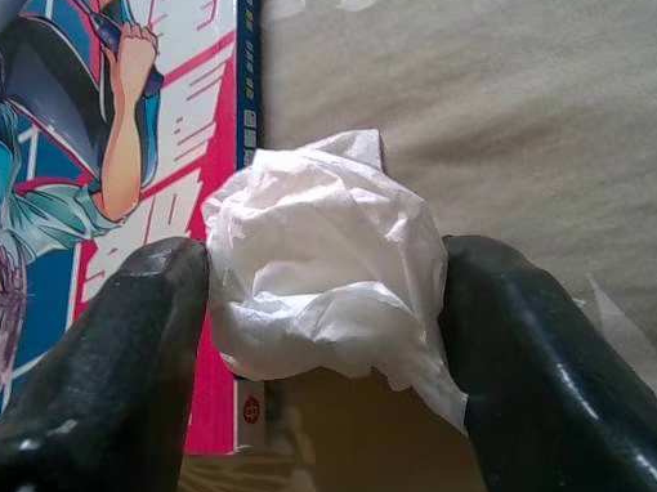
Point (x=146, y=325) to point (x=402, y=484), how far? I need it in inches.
3.5 inches
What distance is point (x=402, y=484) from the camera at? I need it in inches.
5.0 inches
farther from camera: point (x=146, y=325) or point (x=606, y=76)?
point (x=606, y=76)
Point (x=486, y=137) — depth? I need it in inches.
4.9 inches
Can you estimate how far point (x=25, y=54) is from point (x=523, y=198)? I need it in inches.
6.3 inches
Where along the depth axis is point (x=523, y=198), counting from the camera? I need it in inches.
4.7 inches
